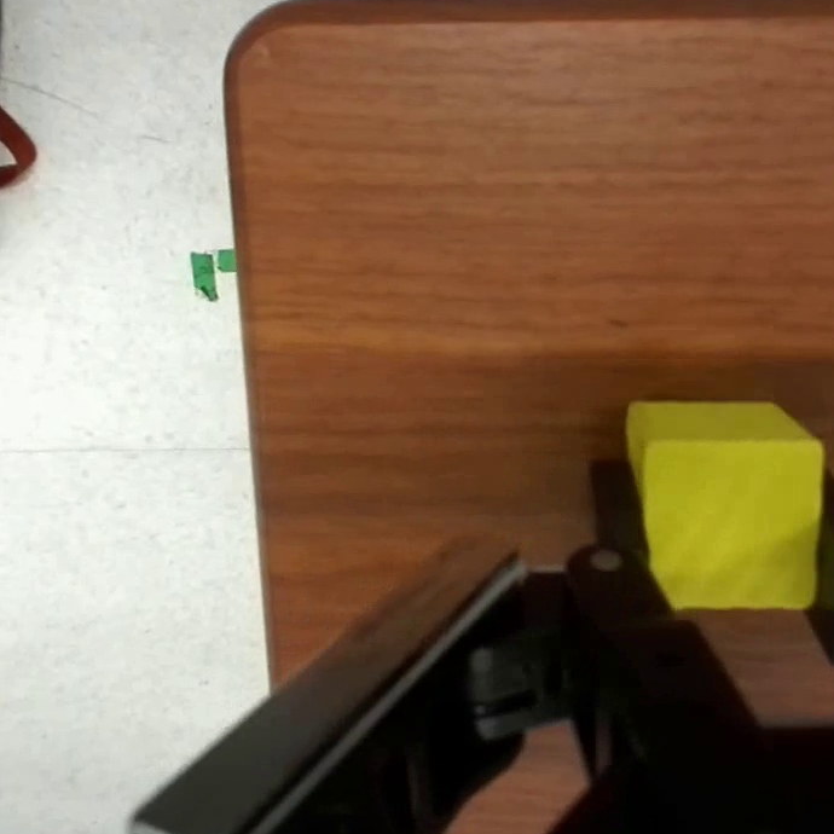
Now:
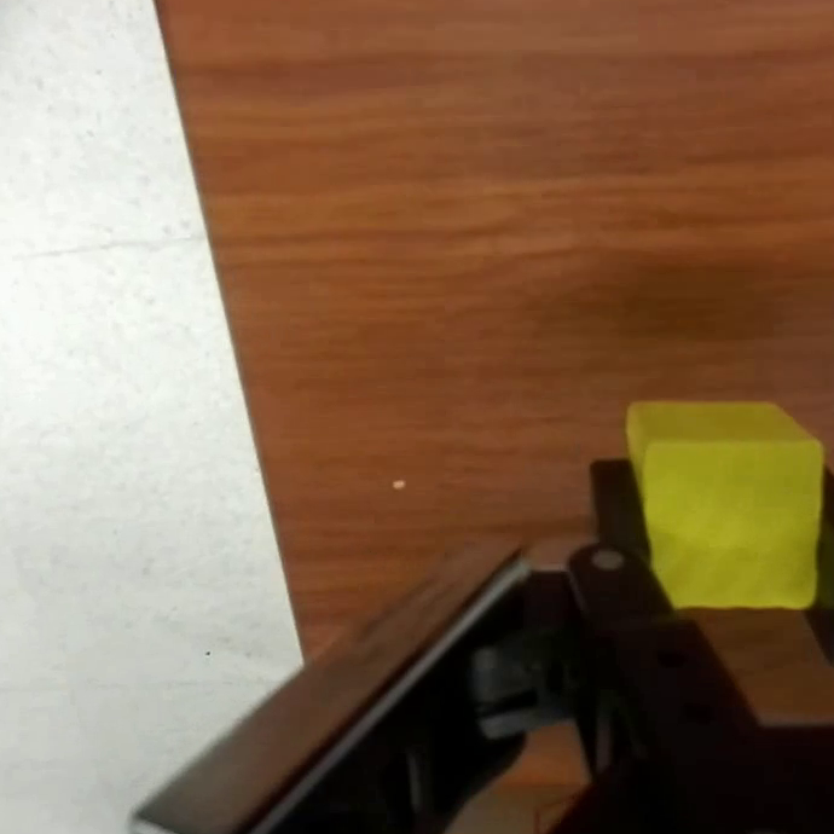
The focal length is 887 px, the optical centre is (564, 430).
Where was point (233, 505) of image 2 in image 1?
[176, 716]
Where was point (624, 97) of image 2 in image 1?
hidden
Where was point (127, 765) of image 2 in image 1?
out of view
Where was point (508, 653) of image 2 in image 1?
on the gripper
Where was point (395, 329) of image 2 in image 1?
out of view
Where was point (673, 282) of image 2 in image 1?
out of view
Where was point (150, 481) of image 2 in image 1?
[91, 685]
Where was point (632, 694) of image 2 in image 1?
on the gripper
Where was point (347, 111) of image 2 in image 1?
hidden
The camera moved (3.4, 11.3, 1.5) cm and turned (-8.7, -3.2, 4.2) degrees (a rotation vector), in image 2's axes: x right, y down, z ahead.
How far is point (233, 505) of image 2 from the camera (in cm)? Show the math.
Same point in image 1: (176, 716)
Lens distortion: small
With the camera's turn undone = (176, 716) rotated by (8.7, 3.2, -4.2) degrees = (263, 593)
Shift in y = 593 - 505 = 88 px
Pixels from centre = 593 - 430 = 163 px
Depth = (focal length * move down - pixels from centre * move ahead) / shift = (887 * 11.3 - 163 * 1.5) / 88 = (10023.1 - 244.5) / 88 = 9778.6 / 88 = 111.1 cm
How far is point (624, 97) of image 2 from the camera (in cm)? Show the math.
Same point in image 1: hidden, so can't triangulate
Estimated depth ~ 17.8 cm
